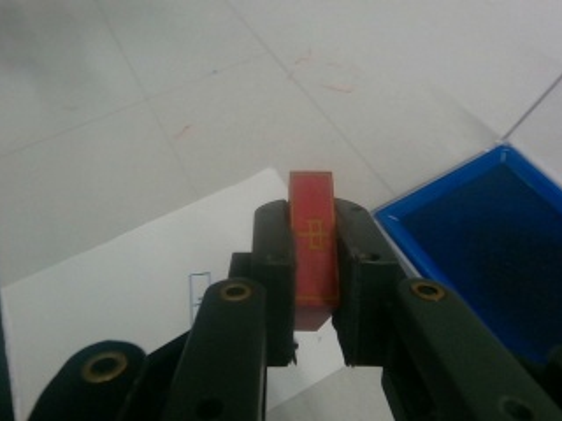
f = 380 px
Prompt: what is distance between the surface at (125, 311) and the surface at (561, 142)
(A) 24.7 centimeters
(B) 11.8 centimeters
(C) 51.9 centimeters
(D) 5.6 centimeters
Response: A

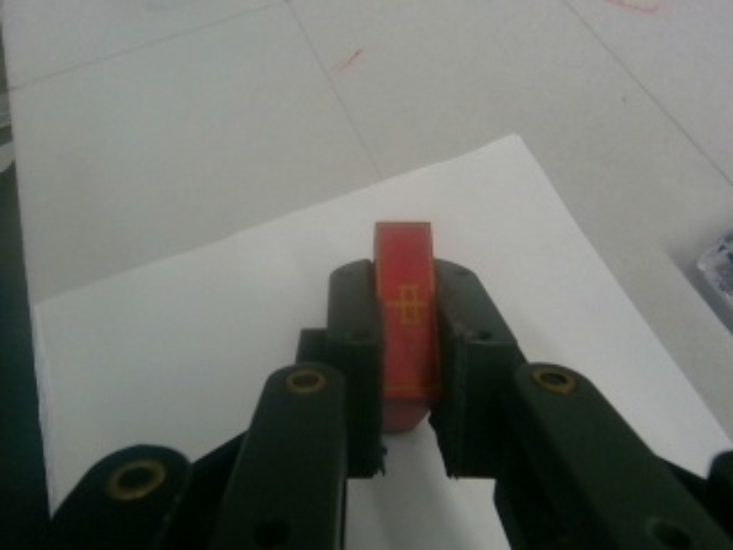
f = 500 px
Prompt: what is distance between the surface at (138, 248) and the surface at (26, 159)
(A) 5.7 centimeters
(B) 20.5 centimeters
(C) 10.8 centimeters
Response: A

